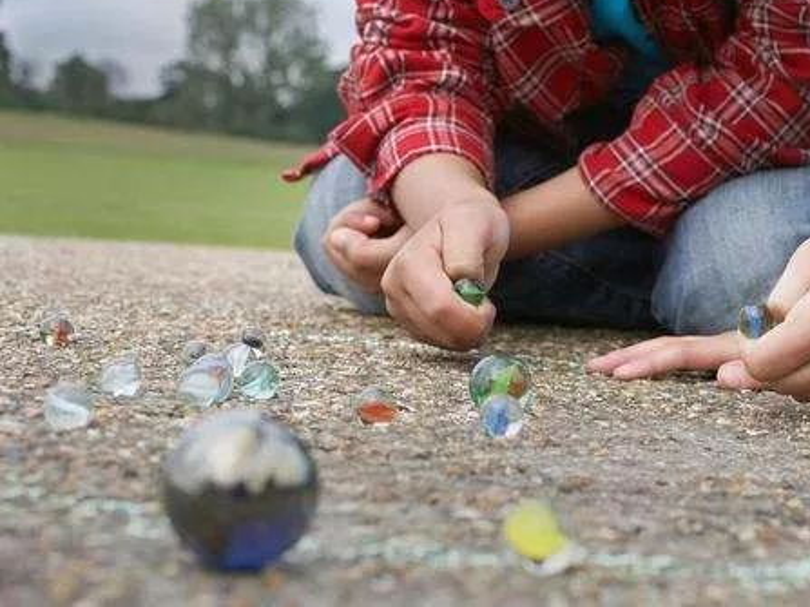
Operator: What's the depth to the glass marble at (240, 490)?
Robot: 18 in
Operator: Work out how far the glass marble at (240, 490) is from the spot at (29, 486).
Robot: 3 in
Operator: how far between the spot at (53, 484) and the spot at (216, 466)
Robot: 3 in
